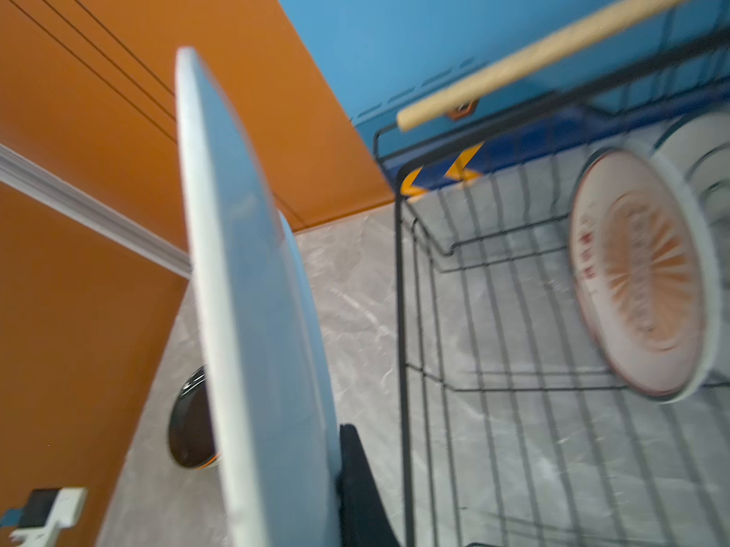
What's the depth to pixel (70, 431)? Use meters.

approx. 0.539 m

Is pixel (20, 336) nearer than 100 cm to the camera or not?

yes

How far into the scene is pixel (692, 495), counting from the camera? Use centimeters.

approx. 26.3 cm

